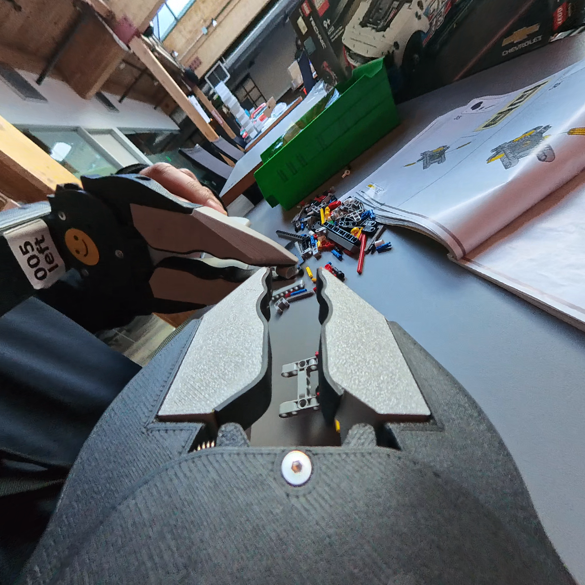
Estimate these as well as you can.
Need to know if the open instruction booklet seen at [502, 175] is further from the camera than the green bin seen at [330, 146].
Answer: no
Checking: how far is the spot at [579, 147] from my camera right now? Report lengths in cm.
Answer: 16.4 cm
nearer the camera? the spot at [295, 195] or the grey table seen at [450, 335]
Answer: the grey table seen at [450, 335]
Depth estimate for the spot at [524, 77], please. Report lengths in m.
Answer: 0.304 m
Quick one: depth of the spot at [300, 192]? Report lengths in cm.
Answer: 52.7 cm
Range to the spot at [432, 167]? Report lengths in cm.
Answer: 29.3 cm
